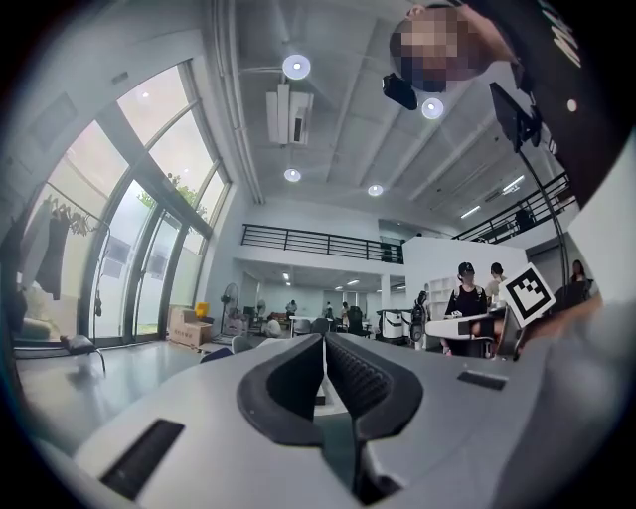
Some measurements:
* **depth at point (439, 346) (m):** 3.02
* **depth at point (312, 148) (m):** 4.53
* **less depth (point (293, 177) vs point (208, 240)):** point (208, 240)
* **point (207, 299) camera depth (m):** 3.10
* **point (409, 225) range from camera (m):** 6.52
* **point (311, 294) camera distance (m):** 7.88
